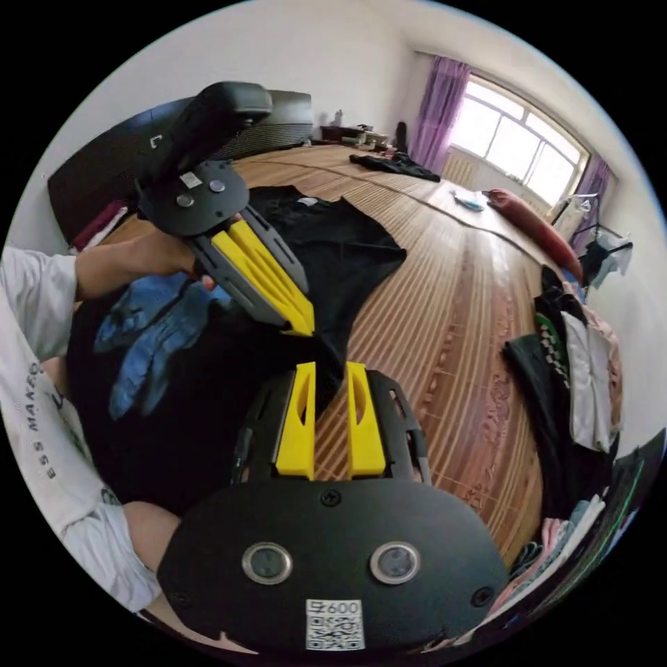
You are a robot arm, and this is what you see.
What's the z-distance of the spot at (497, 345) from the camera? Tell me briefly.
The spot at (497, 345) is at a depth of 37.8 centimetres.
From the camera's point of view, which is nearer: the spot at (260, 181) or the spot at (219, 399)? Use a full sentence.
Comparing how far the spot at (260, 181) and the spot at (219, 399) are from the camera, the nearer is the spot at (219, 399).
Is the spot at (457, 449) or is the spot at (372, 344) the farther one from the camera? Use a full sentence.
As for the spot at (457, 449) and the spot at (372, 344), the farther away is the spot at (372, 344).
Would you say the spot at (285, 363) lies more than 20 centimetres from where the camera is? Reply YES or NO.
YES.
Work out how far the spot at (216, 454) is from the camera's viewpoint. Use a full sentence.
In camera coordinates, the spot at (216, 454) has a depth of 28.3 centimetres.
